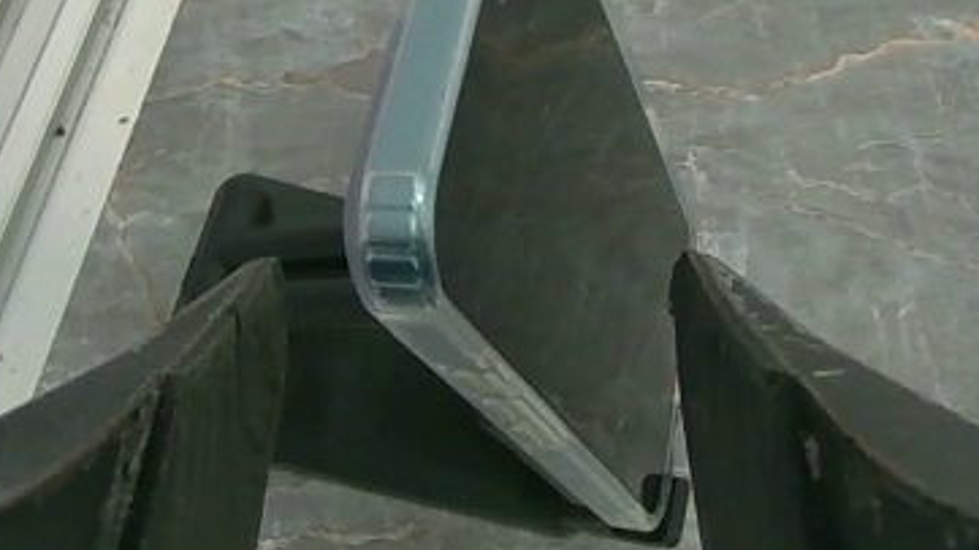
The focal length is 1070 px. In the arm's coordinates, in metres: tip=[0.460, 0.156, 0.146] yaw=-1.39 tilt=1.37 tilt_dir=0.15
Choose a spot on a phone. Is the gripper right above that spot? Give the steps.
Phone: at (519, 228)
Going straight down, the gripper lands at: (484, 285)
Gap right in the picture ≈ 0.003 m
Gap up in the picture ≈ 0.007 m
Picture right, in the arm's axes = (cos(yaw), sin(yaw)) = (cos(-1.39), sin(-1.39)) = (0.180, -0.984)
Picture up, in the arm's axes = (-sin(yaw), cos(yaw)) = (0.984, 0.180)
Move = gap right · picture right + gap up · picture up = 0.003 · (0.180, -0.984) + 0.007 · (0.984, 0.180) = (0.007, -0.002) m
Goal = tip + move = (0.460, 0.156) + (0.007, -0.002) = (0.467, 0.154) m
Length of the move = √(0.007² + (-0.002)²) = 0.007 m
Lined up (within 0.02 m)? 0.007 < 0.02, so yes
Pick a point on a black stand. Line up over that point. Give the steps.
Black stand: at (375, 421)
Going straight down, the gripper lands at: (484, 285)
Gap right in the picture ≈ -0.009 m
Gap up in the picture ≈ 0.009 m, ignoring height (the point only appears below the landing spot because of the viewpoint)
Picture right, in the arm's axes = (cos(yaw), sin(yaw)) = (cos(-1.39), sin(-1.39)) = (0.180, -0.984)
Picture up, in the arm's axes = (-sin(yaw), cos(yaw)) = (0.984, 0.180)
Move = gap right · picture right + gap up · picture up = -0.009 · (0.180, -0.984) + 0.009 · (0.984, 0.180) = (0.007, 0.010) m
Goal = tip + move = (0.460, 0.156) + (0.007, 0.010) = (0.467, 0.166) m
Length of the move = √(0.007² + 0.010²) = 0.012 m
Lined up before moving (within 0.02 m)? 0.012 < 0.02, so yes
